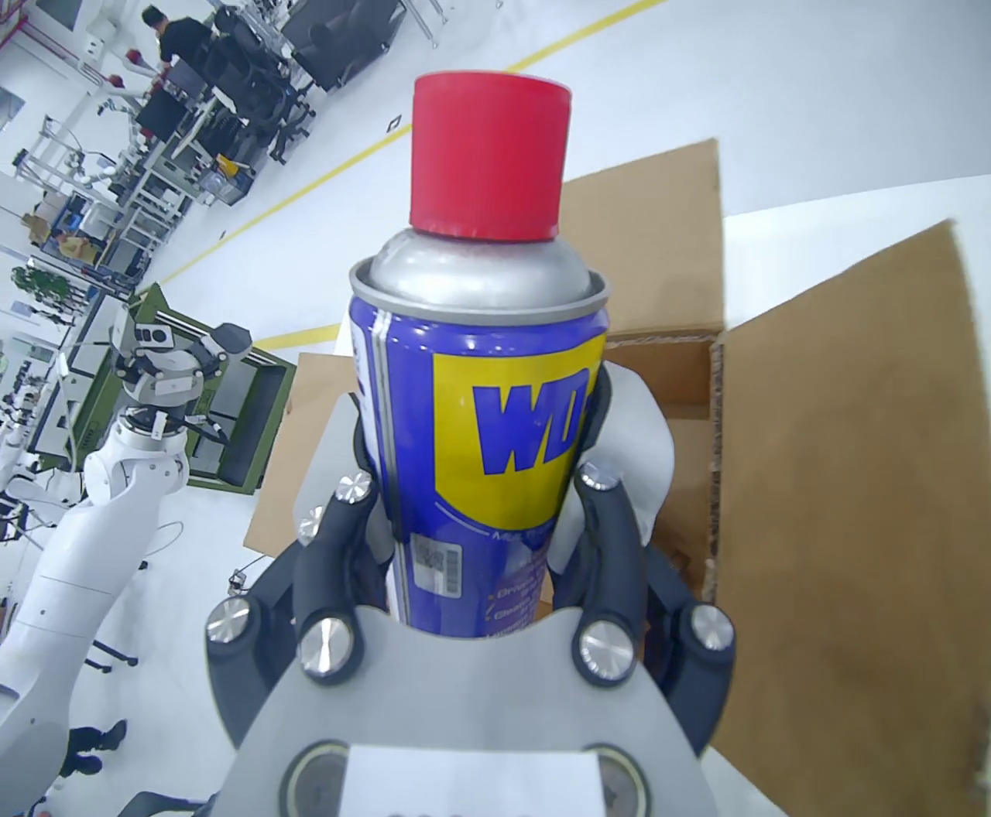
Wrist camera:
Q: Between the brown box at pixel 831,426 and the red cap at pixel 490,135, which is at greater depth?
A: brown box
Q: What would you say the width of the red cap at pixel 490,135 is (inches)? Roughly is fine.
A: 1
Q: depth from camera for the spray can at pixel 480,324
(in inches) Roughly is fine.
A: 3
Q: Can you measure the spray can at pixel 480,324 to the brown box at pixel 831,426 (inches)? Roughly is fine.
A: 7
